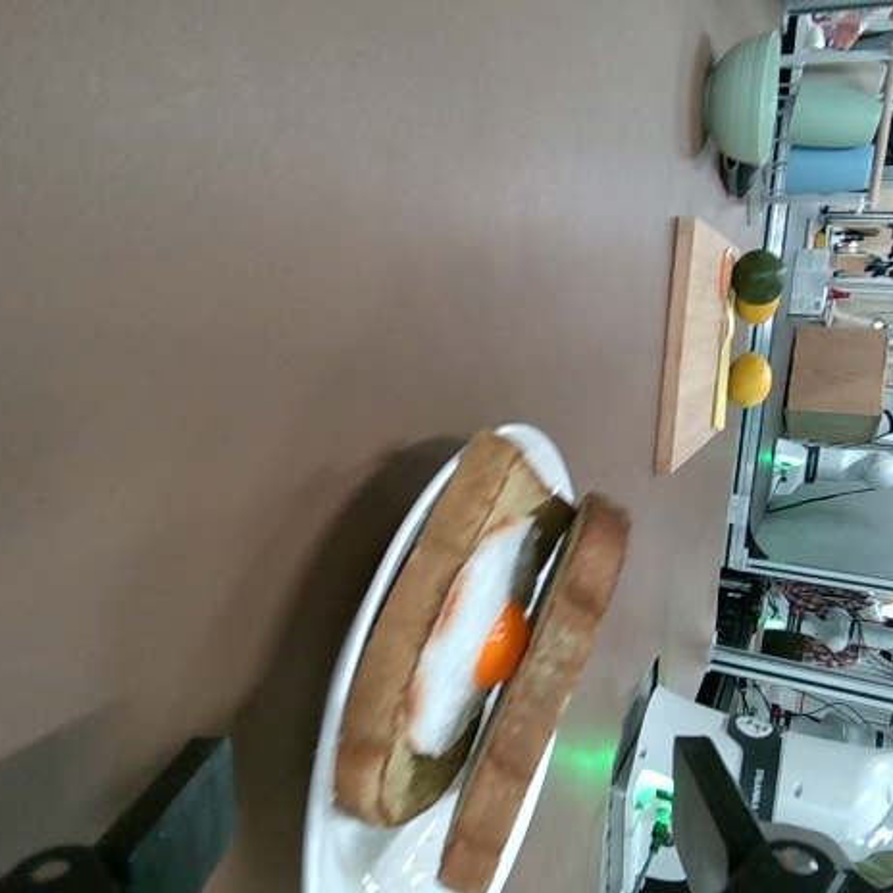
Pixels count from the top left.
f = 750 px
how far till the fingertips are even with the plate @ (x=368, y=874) Still 8.4 centimetres.
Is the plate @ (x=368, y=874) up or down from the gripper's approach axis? You'd move down.
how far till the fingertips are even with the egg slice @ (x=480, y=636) Still 8.2 centimetres.
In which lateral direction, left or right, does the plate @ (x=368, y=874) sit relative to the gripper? Going by the photo, left.
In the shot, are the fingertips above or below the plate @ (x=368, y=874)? In the shot, the fingertips are above the plate @ (x=368, y=874).
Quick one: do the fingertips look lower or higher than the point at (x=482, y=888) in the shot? In the shot, the fingertips appear higher than the point at (x=482, y=888).
